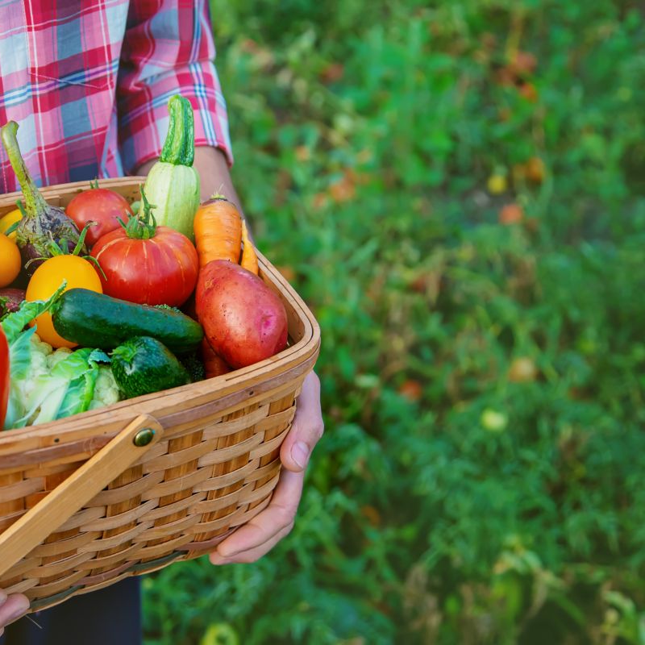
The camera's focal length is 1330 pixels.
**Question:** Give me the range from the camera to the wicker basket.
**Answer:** 36.4 inches

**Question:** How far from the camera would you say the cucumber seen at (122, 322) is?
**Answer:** 40.3 inches

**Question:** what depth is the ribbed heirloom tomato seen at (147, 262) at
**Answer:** 42.1 inches

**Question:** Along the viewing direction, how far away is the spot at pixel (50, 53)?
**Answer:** 46.8 inches

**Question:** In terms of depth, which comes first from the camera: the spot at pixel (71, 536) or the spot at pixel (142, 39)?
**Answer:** the spot at pixel (71, 536)

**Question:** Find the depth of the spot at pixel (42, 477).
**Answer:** 37.2 inches

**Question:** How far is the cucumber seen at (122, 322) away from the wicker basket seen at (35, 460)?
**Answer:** 5.9 inches

